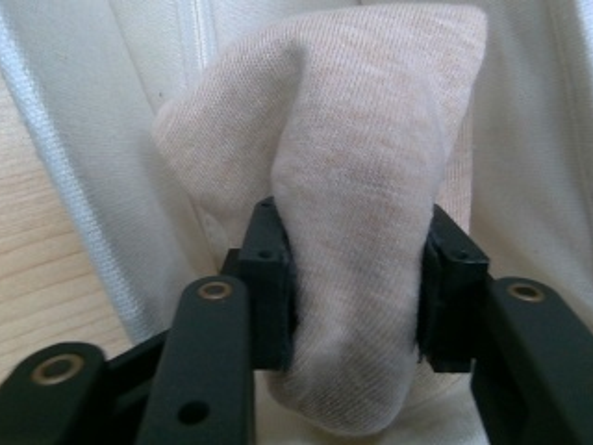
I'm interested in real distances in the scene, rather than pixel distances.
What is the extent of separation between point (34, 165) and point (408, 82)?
0.472 feet

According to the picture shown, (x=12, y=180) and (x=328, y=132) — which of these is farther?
(x=12, y=180)

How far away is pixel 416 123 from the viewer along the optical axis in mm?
83

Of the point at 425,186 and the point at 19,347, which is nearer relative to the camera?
the point at 425,186

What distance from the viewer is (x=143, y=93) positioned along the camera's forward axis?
0.15 metres

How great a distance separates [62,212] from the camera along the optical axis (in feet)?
0.52

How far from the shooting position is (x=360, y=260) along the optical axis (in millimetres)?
83

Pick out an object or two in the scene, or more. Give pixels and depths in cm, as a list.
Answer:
- cream cloth [356,186]: 8.1 cm

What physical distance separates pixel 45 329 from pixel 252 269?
13.0cm

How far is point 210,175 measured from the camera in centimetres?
11.6

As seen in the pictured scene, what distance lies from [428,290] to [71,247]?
14.2 cm

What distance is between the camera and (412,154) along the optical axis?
8.1 cm

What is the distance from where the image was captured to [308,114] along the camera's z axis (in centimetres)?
8.3

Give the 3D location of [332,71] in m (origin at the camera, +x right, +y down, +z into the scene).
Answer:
(0.008, -0.032, 0.084)

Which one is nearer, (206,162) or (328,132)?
(328,132)

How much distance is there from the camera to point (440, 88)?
0.304 ft

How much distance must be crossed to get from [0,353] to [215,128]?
5.31 inches

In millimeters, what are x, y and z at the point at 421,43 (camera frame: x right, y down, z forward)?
(28, -41, 90)
